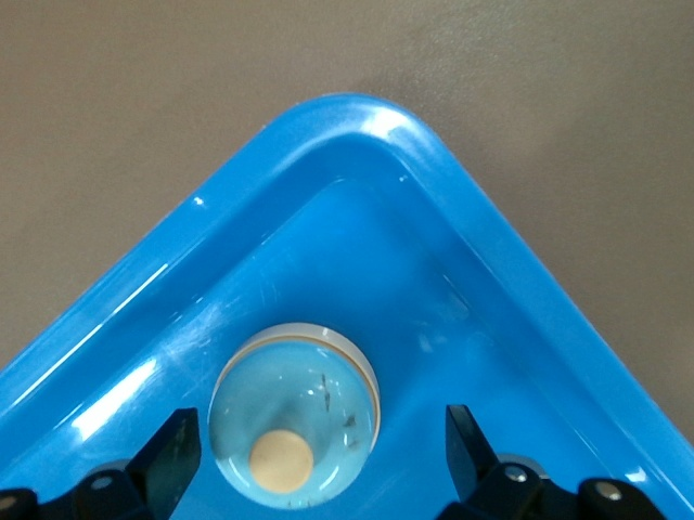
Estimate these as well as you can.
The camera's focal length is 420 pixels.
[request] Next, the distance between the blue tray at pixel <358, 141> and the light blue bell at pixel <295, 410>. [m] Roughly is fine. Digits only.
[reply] 0.09
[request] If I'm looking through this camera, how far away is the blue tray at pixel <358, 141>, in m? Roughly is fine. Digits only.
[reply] 0.13
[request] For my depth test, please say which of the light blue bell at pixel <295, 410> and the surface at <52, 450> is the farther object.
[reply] surface at <52, 450>
